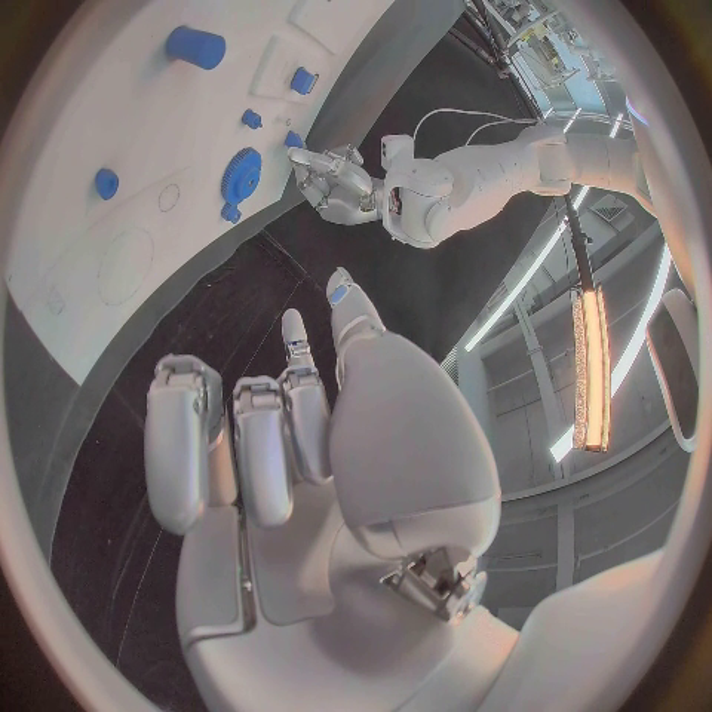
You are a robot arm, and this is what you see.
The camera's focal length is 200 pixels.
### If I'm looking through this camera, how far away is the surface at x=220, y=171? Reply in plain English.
The z-distance from the camera to the surface at x=220, y=171 is 0.154 m.

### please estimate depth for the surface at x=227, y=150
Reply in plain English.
The surface at x=227, y=150 is at a depth of 0.142 m.

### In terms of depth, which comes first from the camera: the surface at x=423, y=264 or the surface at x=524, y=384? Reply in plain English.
Comparing the surface at x=423, y=264 with the surface at x=524, y=384, the nearer to the camera is the surface at x=423, y=264.

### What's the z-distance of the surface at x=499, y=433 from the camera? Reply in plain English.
In this image, the depth of the surface at x=499, y=433 is roughly 2.177 m.

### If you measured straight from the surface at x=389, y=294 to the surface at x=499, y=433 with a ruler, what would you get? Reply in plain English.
distance from the surface at x=389, y=294 to the surface at x=499, y=433 is roughly 2.381 m

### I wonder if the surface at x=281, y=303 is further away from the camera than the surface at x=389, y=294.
no

